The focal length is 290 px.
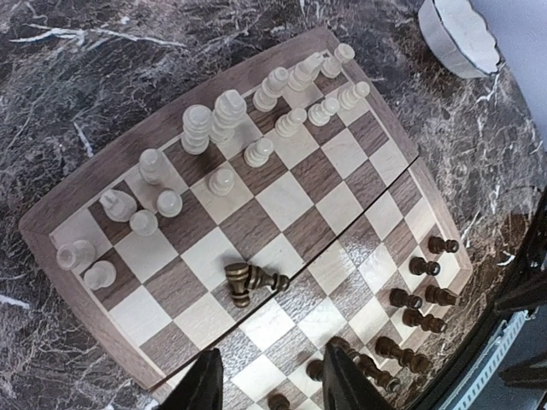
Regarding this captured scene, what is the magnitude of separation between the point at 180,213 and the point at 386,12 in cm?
32.4

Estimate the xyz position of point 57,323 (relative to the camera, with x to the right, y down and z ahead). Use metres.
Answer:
(-0.156, 0.088, 0.169)

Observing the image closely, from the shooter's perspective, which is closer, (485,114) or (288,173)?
(288,173)

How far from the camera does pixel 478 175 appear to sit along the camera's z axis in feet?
0.979

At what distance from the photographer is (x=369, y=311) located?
0.692ft

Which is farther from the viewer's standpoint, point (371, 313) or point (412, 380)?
point (412, 380)

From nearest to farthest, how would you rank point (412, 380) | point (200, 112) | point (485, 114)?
1. point (200, 112)
2. point (412, 380)
3. point (485, 114)

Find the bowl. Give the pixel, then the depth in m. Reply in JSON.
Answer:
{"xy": [461, 34], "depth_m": 0.309}

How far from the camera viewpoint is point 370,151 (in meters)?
0.220

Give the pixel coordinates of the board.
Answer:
(102, 184)

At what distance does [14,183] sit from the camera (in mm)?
166

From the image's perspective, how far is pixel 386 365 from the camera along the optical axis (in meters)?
0.214

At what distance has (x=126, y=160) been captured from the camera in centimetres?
17.0

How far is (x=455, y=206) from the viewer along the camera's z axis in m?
0.281

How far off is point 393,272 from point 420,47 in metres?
0.271

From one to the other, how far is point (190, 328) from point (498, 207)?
15.53 inches

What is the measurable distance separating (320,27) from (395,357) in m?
0.278

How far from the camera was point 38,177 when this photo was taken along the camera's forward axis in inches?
6.80

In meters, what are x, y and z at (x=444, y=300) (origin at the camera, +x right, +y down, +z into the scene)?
(0.150, 0.079, 0.207)
